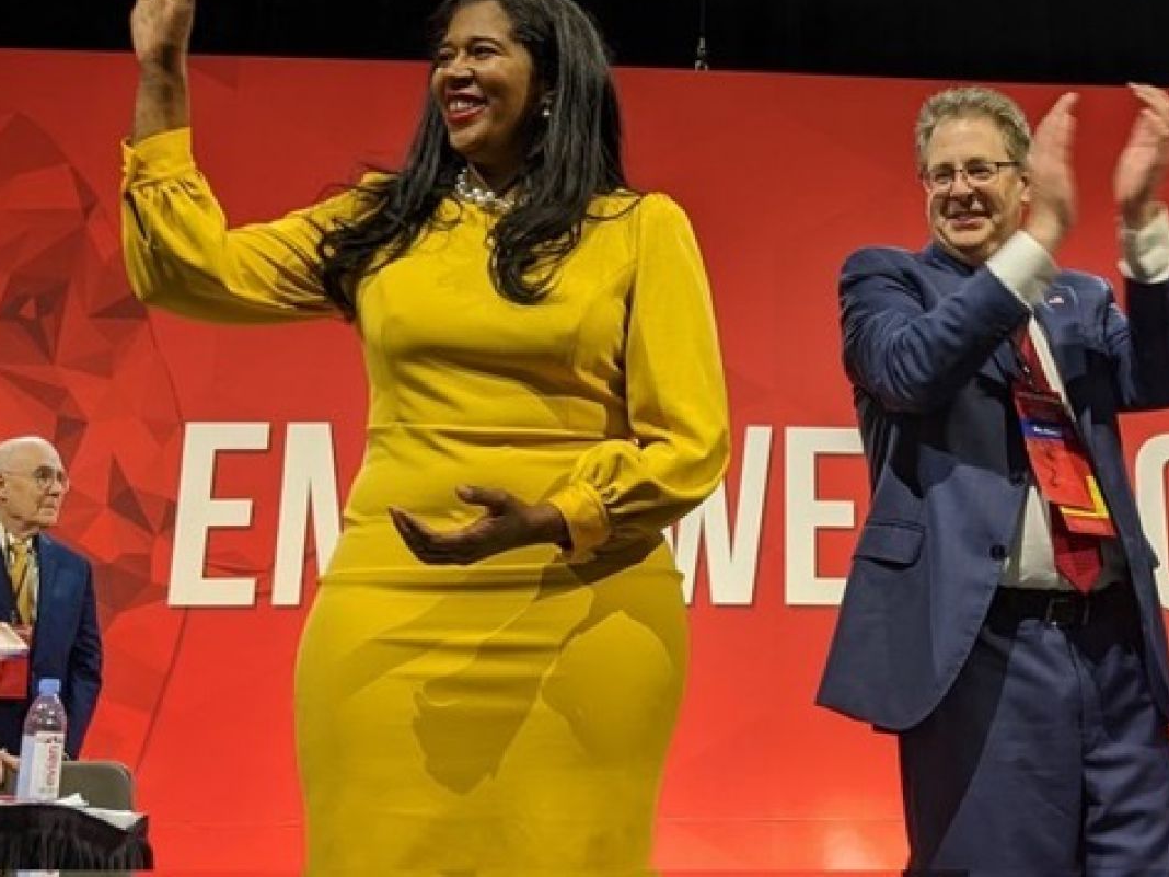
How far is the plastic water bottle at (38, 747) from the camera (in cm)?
267.8
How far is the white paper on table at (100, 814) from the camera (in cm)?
212.7
